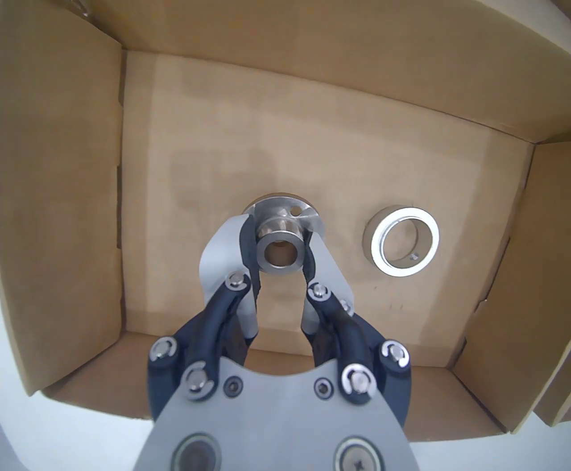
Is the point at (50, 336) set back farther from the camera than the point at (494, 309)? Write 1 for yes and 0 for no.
0
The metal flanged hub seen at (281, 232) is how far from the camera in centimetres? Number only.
12.5
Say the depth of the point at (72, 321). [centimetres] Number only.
12.2
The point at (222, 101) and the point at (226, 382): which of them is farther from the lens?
point at (222, 101)
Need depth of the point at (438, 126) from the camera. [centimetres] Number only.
13.9
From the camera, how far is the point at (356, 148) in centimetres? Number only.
14.1
